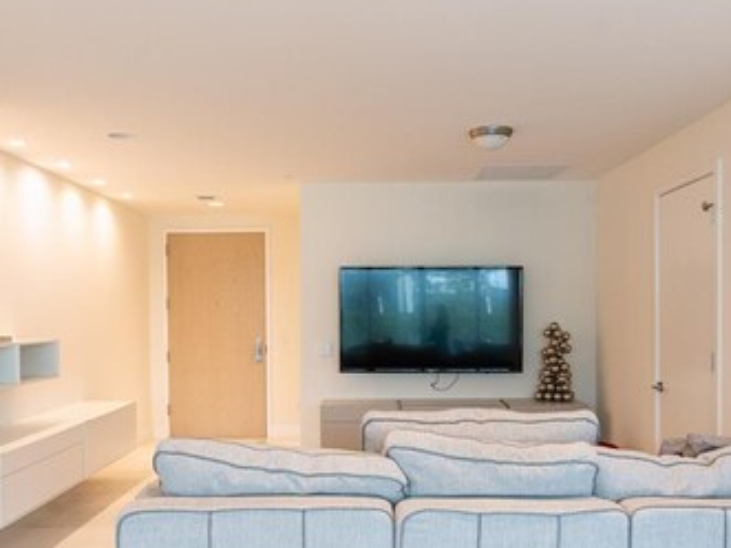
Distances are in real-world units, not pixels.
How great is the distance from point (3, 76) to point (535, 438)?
2667 mm

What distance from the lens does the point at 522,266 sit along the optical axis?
594 centimetres

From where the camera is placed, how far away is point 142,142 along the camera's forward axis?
4.55 m

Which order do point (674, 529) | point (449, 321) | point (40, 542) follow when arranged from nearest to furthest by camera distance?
point (674, 529), point (40, 542), point (449, 321)

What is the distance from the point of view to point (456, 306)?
5.76m

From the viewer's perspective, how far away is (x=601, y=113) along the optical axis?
13.3 ft

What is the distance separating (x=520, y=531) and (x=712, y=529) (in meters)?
0.55

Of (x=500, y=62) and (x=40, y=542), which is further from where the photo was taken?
(x=40, y=542)

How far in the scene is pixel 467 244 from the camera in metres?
5.96

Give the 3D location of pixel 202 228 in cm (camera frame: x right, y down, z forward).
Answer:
(-163, -44, 772)

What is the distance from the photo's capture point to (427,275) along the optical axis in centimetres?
576

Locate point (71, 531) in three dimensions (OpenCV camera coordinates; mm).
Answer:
(-1764, 1546, 4475)

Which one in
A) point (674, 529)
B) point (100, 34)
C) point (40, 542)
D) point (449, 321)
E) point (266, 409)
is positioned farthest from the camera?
point (266, 409)

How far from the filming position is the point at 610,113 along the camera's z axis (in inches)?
160

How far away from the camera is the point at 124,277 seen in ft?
22.8

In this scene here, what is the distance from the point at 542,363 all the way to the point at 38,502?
3645 mm

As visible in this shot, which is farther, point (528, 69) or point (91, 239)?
point (91, 239)

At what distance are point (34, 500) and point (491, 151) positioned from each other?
333cm

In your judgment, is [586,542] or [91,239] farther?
[91,239]

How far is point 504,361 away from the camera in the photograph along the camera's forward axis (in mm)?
5744

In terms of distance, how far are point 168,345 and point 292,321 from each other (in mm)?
1268

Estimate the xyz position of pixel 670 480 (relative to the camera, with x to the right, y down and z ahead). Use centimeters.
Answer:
(95, 64, 236)

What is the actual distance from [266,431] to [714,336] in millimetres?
4774
